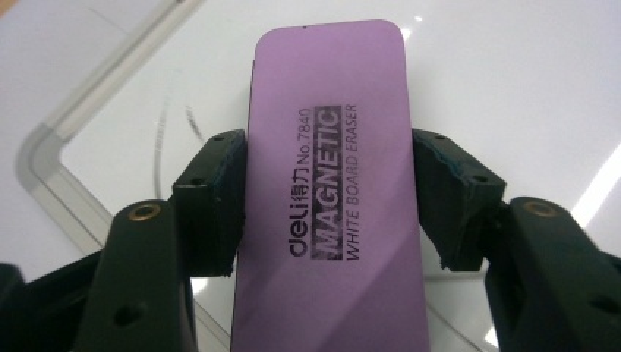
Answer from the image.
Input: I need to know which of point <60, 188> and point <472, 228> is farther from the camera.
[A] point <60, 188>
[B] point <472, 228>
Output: [A] point <60, 188>
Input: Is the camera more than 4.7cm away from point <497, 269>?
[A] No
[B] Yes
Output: [B] Yes
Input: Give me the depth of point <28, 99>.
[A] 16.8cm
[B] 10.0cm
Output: [A] 16.8cm
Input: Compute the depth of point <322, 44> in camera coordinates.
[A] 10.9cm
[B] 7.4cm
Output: [A] 10.9cm
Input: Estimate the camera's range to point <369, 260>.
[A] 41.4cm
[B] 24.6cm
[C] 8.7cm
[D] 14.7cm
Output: [C] 8.7cm
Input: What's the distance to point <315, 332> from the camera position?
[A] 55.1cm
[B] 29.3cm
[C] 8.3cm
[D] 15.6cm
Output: [C] 8.3cm
